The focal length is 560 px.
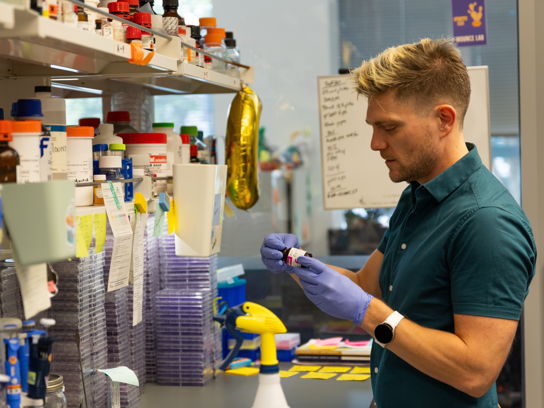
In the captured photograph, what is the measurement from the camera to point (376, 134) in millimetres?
1415

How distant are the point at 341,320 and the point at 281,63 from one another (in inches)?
46.4

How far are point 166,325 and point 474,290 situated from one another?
112cm

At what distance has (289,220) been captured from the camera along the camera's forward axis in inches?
103

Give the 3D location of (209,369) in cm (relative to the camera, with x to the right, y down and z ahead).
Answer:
(-22, 58, 198)

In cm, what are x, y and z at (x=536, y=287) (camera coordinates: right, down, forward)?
(107, 34, 229)

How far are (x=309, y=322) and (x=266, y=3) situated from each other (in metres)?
1.45

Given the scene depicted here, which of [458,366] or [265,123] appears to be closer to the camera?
[458,366]

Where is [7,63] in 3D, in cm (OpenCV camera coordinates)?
(-61, -33, 130)

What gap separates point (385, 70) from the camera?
1.35m

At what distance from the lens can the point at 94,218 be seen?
1197mm

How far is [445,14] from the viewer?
2.43 meters

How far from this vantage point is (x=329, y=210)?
2524 mm

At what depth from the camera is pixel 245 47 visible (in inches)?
101

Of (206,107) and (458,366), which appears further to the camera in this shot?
(206,107)

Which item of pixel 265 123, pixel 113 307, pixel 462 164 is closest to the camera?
pixel 462 164

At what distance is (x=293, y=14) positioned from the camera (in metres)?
2.54

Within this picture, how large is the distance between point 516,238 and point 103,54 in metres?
0.94

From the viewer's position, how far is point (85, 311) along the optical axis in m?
1.41

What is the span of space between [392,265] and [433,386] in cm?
33

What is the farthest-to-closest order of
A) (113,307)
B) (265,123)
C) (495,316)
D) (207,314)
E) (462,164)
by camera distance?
(265,123)
(207,314)
(113,307)
(462,164)
(495,316)

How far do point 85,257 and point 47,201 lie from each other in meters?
0.52
